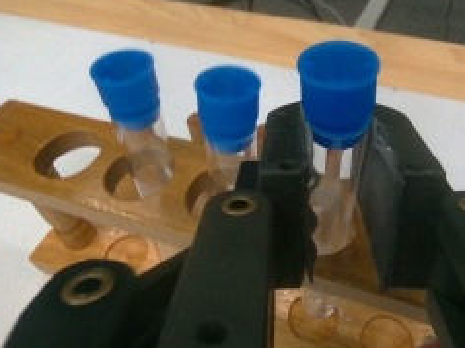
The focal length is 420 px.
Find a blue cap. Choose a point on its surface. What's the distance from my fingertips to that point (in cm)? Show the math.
Where the fingertips would meet: at (324, 142), depth ≈ 11.2 cm
Blue cap: at (339, 65), depth ≈ 7.0 cm
Ahead = object depth − fingertip depth = 7.0 − 11.2 = -4.2 cm
Right of the fingertips ≈ -0.1 cm
Down from the fingertips ≈ -1.5 cm
Straight-line distance = √(ahead² + right² + down²) = √((-4.2)² + (-0.1)² + (-1.5)²) = 4.5 cm
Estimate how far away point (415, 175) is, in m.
0.071
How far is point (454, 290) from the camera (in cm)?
6.9
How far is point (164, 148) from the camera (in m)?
0.134
